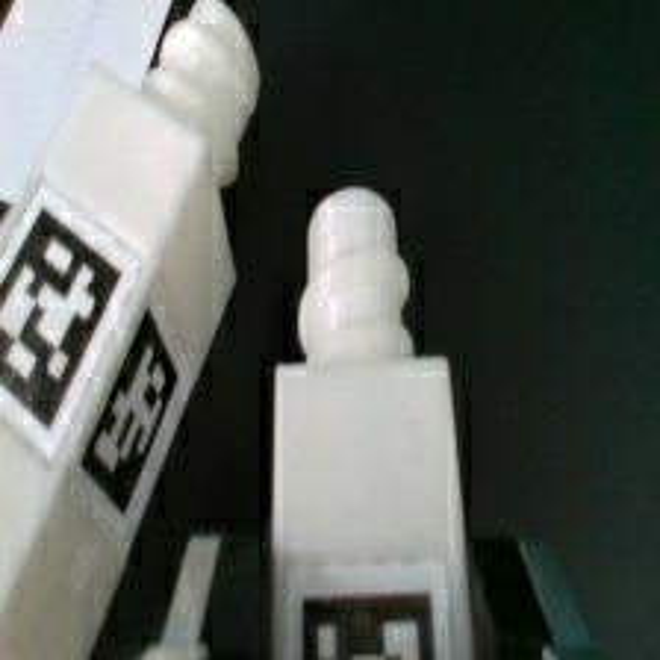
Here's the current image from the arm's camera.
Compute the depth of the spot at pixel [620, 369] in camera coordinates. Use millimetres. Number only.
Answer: 116
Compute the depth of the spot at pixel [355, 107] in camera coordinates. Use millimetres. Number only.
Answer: 138
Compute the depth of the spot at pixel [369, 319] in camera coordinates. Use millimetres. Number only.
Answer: 80
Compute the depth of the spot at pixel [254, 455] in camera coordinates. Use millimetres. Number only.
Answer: 110
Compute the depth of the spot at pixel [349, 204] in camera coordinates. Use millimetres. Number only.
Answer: 88
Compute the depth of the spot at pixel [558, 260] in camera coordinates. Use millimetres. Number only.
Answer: 124
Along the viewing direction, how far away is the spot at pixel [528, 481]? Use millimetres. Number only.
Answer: 108
